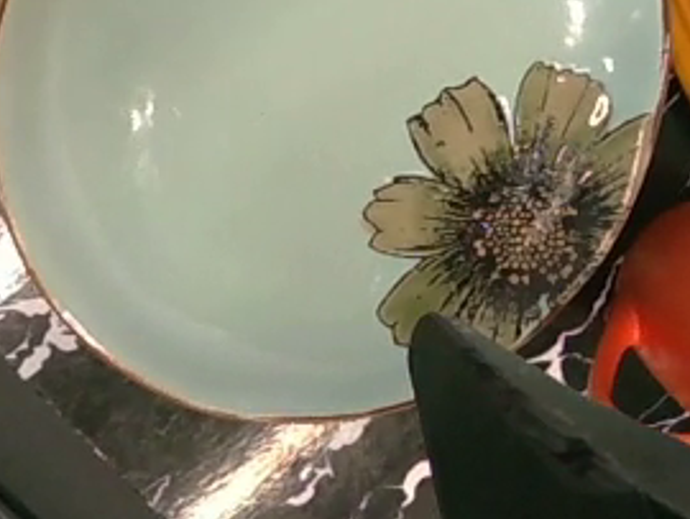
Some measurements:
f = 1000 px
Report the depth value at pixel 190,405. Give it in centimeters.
28.7 centimetres
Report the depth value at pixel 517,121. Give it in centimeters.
31.4 centimetres
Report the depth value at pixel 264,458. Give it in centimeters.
33.1 centimetres
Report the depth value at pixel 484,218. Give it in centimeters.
32.0 centimetres
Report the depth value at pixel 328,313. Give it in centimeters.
31.0 centimetres
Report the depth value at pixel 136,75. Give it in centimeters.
26.9 centimetres
